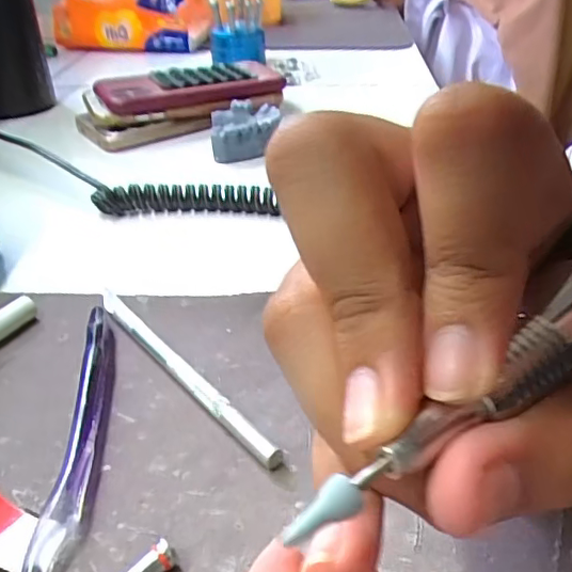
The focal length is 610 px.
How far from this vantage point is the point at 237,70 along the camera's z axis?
0.509 meters

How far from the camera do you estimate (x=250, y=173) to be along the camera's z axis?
0.433 metres

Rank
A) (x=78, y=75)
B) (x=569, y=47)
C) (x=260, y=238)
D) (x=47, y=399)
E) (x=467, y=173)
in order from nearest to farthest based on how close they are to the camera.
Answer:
1. (x=467, y=173)
2. (x=47, y=399)
3. (x=260, y=238)
4. (x=78, y=75)
5. (x=569, y=47)

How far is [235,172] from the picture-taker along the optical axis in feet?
1.426

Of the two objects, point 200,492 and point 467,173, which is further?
point 200,492

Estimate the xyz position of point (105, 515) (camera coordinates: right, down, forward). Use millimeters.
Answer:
(-59, 75, 198)

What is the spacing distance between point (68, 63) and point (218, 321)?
546mm

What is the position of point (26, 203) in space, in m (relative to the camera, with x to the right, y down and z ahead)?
(-0.176, -0.056, 0.413)

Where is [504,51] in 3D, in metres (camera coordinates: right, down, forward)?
(0.291, -0.312, 0.811)

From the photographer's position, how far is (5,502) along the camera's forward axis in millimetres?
201

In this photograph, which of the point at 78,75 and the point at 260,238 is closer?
the point at 260,238

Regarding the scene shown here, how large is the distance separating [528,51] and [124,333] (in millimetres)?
747

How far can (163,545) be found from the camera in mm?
180

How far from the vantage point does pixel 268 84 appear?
1.696 ft

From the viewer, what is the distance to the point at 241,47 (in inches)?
24.94

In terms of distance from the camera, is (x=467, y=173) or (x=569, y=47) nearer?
(x=467, y=173)

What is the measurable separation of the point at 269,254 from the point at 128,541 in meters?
0.223

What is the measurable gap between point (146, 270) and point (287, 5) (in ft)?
2.213

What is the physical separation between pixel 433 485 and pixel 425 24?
2.994ft

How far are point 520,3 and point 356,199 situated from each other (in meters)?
0.891

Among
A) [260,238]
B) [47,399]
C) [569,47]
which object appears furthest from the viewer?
[569,47]

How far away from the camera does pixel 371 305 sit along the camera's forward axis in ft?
0.308

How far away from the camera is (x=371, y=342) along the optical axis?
93mm
